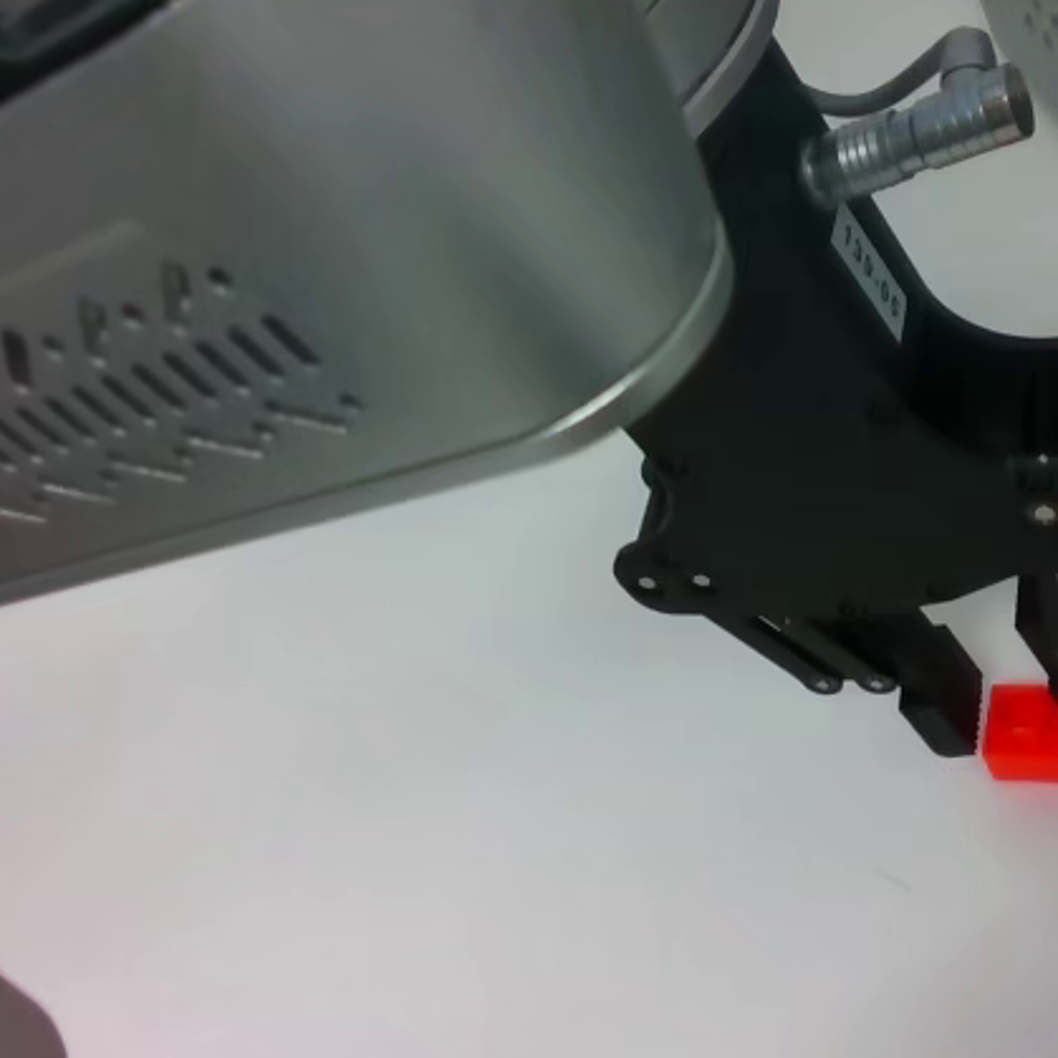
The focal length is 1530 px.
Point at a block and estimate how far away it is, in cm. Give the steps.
Position in the image: (1031, 736)
Endpoints: (1031, 685), (1031, 781)
Apparent size = 781 − 685 = 96 px
True size ≈ 1.7 cm
Depth = focal length × true size ÷ apparent size = 1530 × 1.7 ÷ 96 = 27.1 cm
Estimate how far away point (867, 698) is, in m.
0.309
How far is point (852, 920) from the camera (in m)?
0.282
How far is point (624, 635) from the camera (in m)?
0.348
